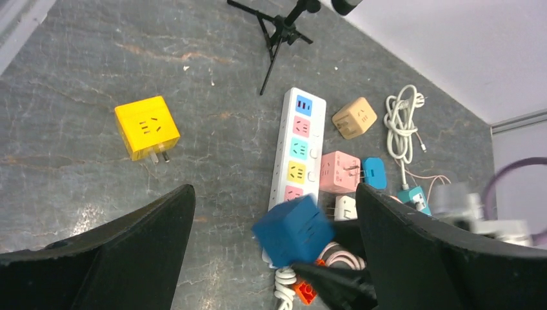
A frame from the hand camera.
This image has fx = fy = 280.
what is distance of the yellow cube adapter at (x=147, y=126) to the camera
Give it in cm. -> Somewhere near 33.9 centimeters.
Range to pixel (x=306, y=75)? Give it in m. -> Somewhere near 0.563 meters.
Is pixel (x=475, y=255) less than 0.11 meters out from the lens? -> Yes
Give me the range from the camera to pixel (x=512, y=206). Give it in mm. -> It's roughly 803 millimeters from the lens.
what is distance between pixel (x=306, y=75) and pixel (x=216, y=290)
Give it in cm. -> Roughly 41.8 centimeters in a straight line.
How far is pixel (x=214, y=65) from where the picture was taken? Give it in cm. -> I'd estimate 46.9 centimeters.
